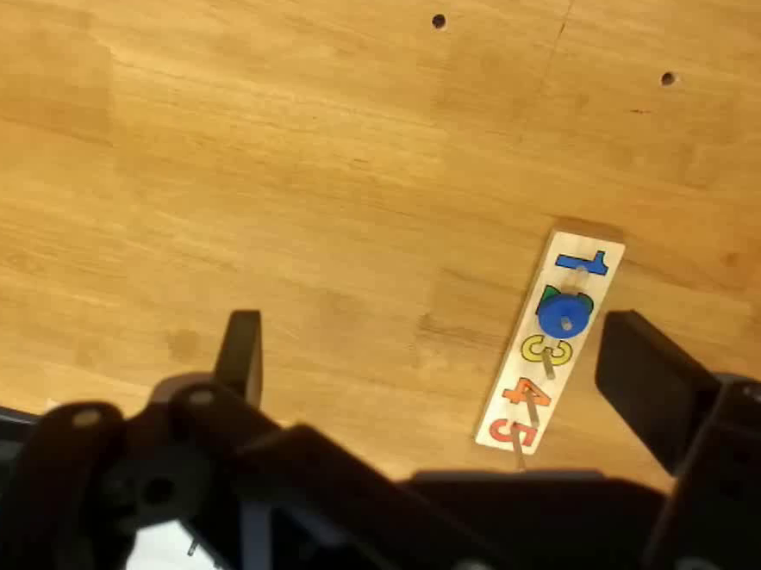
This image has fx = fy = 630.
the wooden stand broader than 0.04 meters yes
